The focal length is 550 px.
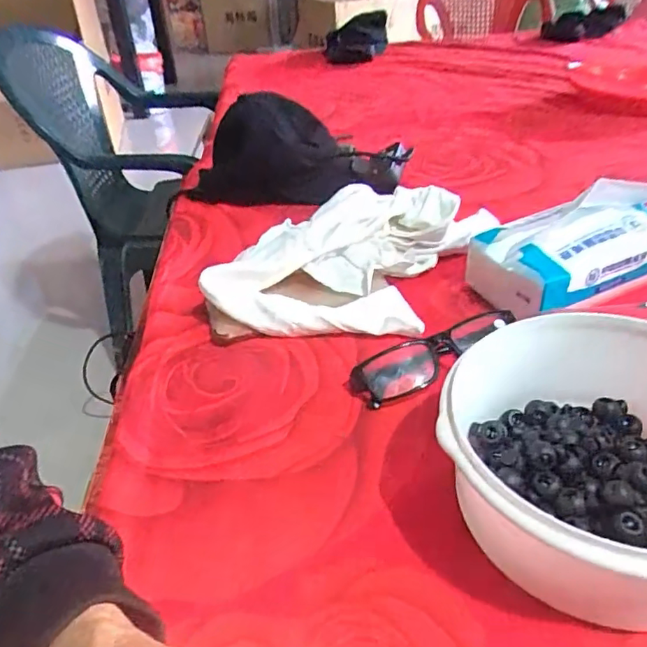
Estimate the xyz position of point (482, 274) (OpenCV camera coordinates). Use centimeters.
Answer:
(14.1, -4.4, 48.4)

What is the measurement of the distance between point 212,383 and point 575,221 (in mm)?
326

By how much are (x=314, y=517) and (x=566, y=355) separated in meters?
0.186

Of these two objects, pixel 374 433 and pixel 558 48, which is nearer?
pixel 374 433

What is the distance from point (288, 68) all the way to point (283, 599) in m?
1.429

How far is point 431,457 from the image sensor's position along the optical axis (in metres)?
0.345

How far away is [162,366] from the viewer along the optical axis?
1.427 feet

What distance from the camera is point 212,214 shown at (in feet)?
2.256

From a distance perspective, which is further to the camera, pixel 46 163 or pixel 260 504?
pixel 46 163

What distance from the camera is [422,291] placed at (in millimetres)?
515

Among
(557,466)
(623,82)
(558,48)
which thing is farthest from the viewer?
(558,48)

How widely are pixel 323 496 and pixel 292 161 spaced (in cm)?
47.2

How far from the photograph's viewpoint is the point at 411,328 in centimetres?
44.0

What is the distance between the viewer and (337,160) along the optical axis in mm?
682

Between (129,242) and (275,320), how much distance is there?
0.705m

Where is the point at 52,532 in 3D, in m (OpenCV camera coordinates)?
(-0.112, 0.086, 0.224)

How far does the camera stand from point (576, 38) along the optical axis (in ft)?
5.037

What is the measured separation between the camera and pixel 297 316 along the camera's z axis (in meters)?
0.462

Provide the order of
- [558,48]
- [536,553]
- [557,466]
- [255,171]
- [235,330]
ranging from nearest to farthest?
[536,553] < [557,466] < [235,330] < [255,171] < [558,48]

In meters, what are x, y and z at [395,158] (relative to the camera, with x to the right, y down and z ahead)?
(0.091, -0.208, 0.689)

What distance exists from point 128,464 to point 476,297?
31.7 cm

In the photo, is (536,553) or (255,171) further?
(255,171)

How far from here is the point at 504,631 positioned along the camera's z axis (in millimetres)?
261
